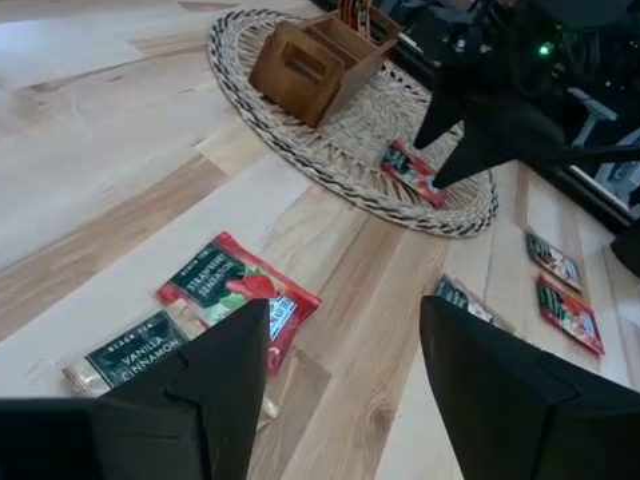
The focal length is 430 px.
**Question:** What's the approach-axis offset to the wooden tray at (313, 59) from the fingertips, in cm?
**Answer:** 30.8 centimetres.

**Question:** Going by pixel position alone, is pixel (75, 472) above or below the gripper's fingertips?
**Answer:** Below.

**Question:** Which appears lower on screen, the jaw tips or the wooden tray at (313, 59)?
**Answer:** The jaw tips.

